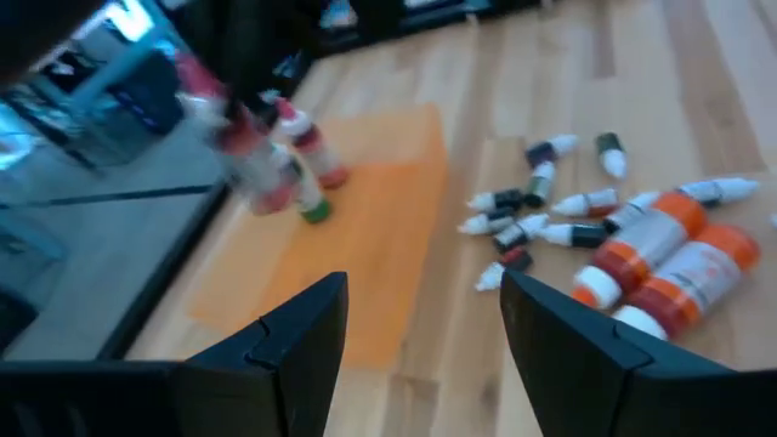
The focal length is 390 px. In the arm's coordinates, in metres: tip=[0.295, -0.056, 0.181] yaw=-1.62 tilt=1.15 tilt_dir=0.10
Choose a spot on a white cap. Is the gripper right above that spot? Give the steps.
White cap: at (591, 278)
Spot straight below the gripper: below the image
Gap right in the image ≈ 0.078 m
Gap up in the image ≈ 0.093 m
Image right, in the arm's axes = (cos(yaw), sin(yaw)) = (cos(-1.62), sin(-1.62)) = (-0.049, -0.999)
Image up, in the arm's axes = (-sin(yaw), cos(yaw)) = (0.999, -0.049)
Move = gap right × image right + gap up × image up = 0.078 × (-0.049, -0.999) + 0.093 × (0.999, -0.049) = (0.089, -0.082) m
Goal = tip + move = (0.295, -0.056) + (0.089, -0.082) = (0.384, -0.138) m
Distance to move = √(0.089² + (-0.082)²) = 0.121 m
Lined up (within 0.02 m)? 0.121 ≥ 0.02, so no
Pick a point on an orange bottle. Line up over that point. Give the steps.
Orange bottle: at (702, 271)
Spot straight below the gripper: below the image
Gap right in the image ≈ 0.136 m
Gap up in the image ≈ 0.080 m
Image right, in the arm's axes = (cos(yaw), sin(yaw)) = (cos(-1.62), sin(-1.62)) = (-0.049, -0.999)
Image up, in the arm's axes = (-sin(yaw), cos(yaw)) = (0.999, -0.049)
Move = gap right × image right + gap up × image up = 0.136 × (-0.049, -0.999) + 0.080 × (0.999, -0.049) = (0.073, -0.140) m
Goal = tip + move = (0.295, -0.056) + (0.073, -0.140) = (0.368, -0.196) m
Distance to move = √(0.073² + (-0.140)²) = 0.158 m
Lined up to begin with (within 0.02 m)? 0.158 ≥ 0.02, so no
